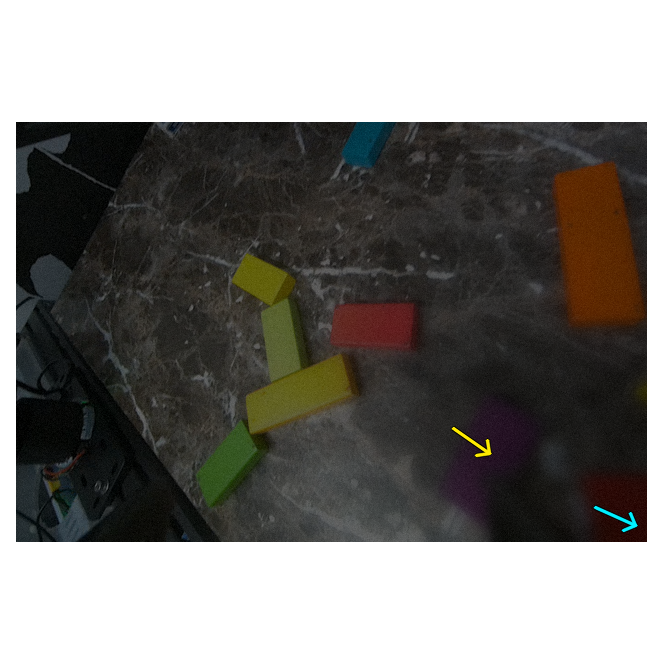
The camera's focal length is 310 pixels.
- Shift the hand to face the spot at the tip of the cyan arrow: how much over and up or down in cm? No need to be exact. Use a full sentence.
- Getting the TCP in line with the spot at the tip of the cyan arrow takes 14 centimetres right and 5 centimetres down.
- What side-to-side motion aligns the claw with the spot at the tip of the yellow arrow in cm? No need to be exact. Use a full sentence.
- With respect to the gripper tips, the lateral displacement of the spot at the tip of the yellow arrow is 9 centimetres right.
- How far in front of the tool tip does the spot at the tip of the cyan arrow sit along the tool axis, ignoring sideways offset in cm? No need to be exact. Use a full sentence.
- Along the gripper's pointing direction, the spot at the tip of the cyan arrow lies ahead of the fingertips by 2 centimetres.
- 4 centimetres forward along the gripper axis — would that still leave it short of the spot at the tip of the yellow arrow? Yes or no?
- yes
